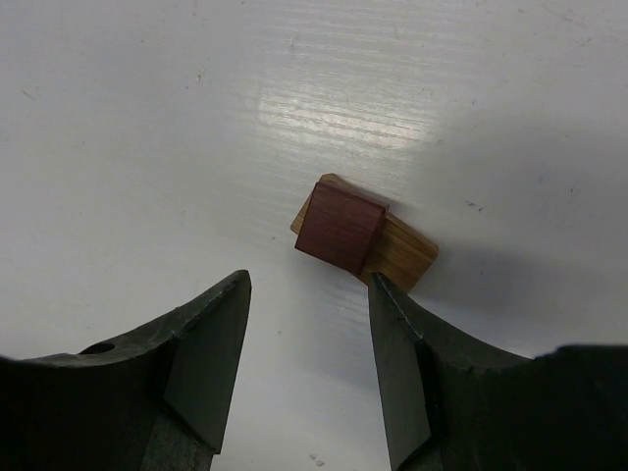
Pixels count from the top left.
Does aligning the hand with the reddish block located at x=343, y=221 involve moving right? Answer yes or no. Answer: Yes.
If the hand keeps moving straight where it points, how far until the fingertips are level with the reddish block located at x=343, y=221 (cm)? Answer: Approx. 1.9 cm.
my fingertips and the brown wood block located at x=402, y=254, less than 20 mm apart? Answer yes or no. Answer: No.
